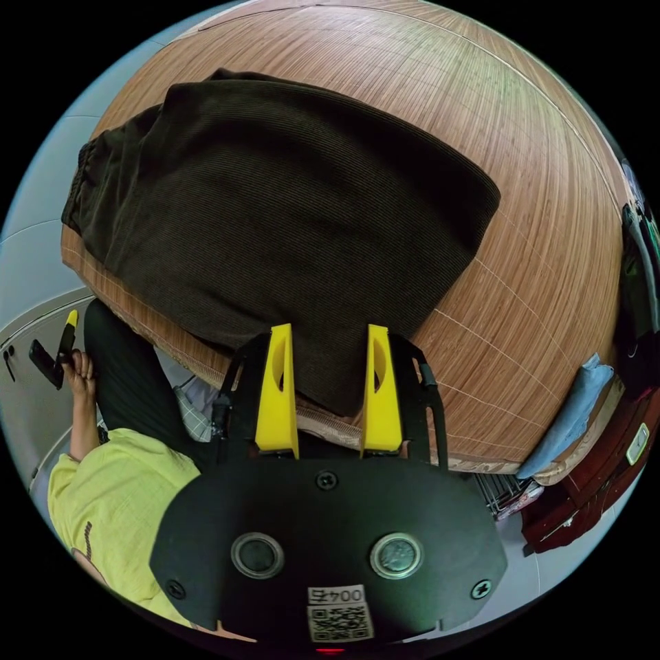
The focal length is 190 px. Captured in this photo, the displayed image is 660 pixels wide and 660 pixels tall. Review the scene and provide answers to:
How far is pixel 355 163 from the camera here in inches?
4.97

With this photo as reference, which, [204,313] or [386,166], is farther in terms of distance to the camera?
[204,313]

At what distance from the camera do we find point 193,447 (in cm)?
42.1

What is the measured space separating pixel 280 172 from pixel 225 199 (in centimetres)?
6.3

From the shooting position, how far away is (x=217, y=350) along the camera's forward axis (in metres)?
0.240

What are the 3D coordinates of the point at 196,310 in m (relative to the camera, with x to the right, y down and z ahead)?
(-0.159, -0.028, 0.199)

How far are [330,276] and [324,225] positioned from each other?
4.7 cm

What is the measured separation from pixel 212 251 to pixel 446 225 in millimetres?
233

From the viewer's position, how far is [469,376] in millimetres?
232

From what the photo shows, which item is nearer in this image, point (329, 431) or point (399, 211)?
point (399, 211)

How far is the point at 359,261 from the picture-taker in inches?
6.64

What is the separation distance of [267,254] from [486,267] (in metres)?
0.255

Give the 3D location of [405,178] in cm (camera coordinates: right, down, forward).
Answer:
(6.7, -13.6, 12.8)

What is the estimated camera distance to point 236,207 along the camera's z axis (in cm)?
15.4

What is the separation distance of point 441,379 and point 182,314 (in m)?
0.354

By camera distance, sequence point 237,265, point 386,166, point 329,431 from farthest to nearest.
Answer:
point 329,431 > point 237,265 > point 386,166

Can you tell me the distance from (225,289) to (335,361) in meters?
0.144

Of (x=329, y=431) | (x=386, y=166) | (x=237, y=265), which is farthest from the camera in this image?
(x=329, y=431)

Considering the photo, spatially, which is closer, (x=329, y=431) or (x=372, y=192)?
(x=372, y=192)

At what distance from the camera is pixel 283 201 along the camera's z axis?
15.0 cm

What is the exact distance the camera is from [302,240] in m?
0.165

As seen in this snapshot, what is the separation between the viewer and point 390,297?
0.582 ft

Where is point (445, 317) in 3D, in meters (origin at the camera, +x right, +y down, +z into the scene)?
(0.141, -0.019, 0.208)
